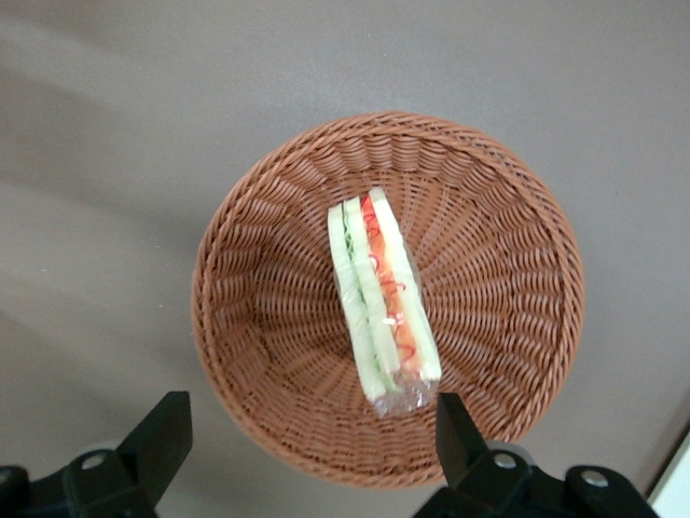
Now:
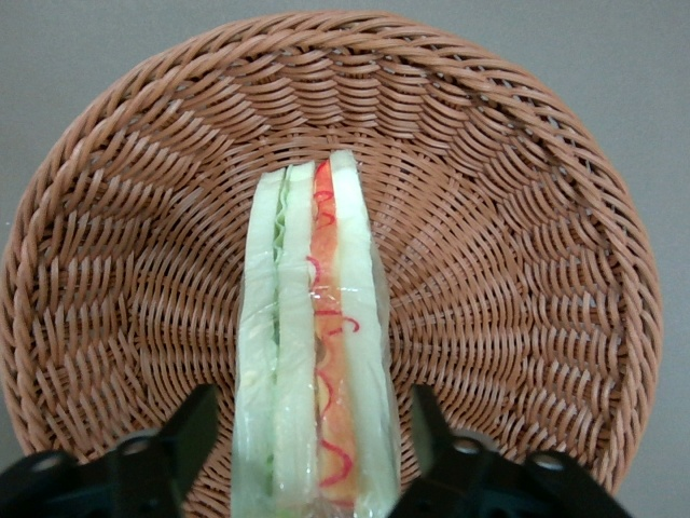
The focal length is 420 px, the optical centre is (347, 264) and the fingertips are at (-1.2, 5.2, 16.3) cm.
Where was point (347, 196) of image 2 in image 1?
[385, 217]
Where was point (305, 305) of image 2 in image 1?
[375, 281]
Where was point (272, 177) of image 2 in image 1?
[335, 210]
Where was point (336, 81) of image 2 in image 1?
[366, 148]
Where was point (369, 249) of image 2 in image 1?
[403, 245]
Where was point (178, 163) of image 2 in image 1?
[275, 210]
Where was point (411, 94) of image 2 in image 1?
[411, 149]
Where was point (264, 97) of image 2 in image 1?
[324, 164]
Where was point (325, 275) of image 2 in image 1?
[381, 263]
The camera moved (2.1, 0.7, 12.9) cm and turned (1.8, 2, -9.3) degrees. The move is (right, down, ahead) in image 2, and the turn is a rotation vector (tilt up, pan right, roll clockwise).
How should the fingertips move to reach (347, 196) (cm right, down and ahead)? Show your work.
Match in image 1: (385, 217)
Lens distortion: small
With the camera's turn undone = (385, 217) rotated by (-1.8, -2, 9.3) degrees = (376, 236)
Shift in y = 236 - 196 = 40 px
Pixels from centre = 236 - 264 = -28 px
Depth = (focal length * move down - pixels from centre * move ahead) / shift = (420 * 0.7 - (-28) * 12.9) / 40 = (294 - (-361.2)) / 40 = 655.2 / 40 = 16.4 cm
Right of the camera = (x - centre x) * depth / focal length = (347 - 347) * 16.4 / 420 = 0.0 cm
Down from the camera = (y - centre y) * depth / focal length = (196 - 264) * 16.4 / 420 = -2.7 cm
From the fingertips = (right, down, depth) - fingertips = (0.0, -2.7, 16.4) - (-1.2, 5.2, 16.3) = (1.2, -7.9, 0.1) cm
Between the fingers? no
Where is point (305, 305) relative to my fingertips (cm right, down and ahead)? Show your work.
Match in image 1: (375, 281)
Lens distortion: small
With the camera's turn undone = (375, 281) rotated by (-1.8, -2, 9.3) degrees = (356, 297)
Shift in x = 356 - 305 = 51 px
Pixels from centre = 356 - 347 = 9 px
Depth = (focal length * move right - pixels from centre * move ahead) / shift = (420 * 2.1 - 9 * 12.9) / 51 = (882 - 116.1) / 51 = 765.9 / 51 = 15.0 cm
Right of the camera = (x - centre x) * depth / focal length = (305 - 347) * 15.0 / 420 = -1.5 cm
Down from the camera = (y - centre y) * depth / focal length = (305 - 264) * 15.0 / 420 = 1.5 cm
From the fingertips = (right, down, depth) - fingertips = (-1.5, 1.5, 15.0) - (-1.2, 5.2, 16.3) = (-0.3, -3.7, -1.3) cm
Between the fingers? no
